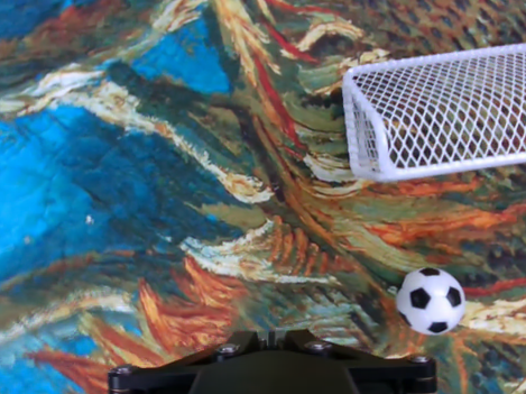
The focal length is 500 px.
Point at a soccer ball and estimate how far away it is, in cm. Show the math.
Pixel: (430, 296)
Opposite edges: (397, 301), (464, 301)
Size in the image = 464 - 397 = 67 px
True size ≈ 3.4 cm
Distance = focal length * true size / size in the image = 500 * 3.4 / 67 = 25.4 cm
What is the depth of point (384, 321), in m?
0.294
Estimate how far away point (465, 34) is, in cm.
28.1
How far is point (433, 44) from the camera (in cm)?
28.1
